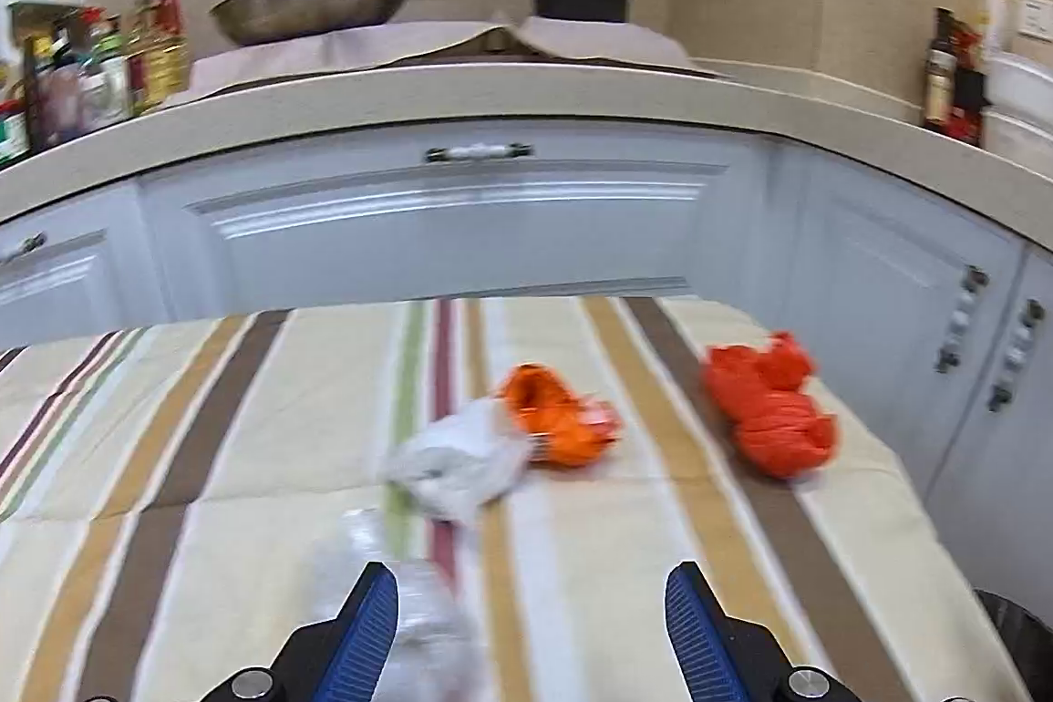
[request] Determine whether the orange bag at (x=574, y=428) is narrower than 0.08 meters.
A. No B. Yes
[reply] B
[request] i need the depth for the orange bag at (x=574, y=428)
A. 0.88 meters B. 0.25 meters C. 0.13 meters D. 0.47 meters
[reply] B
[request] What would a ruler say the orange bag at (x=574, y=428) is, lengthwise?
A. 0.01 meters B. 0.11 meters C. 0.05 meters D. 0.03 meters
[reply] C
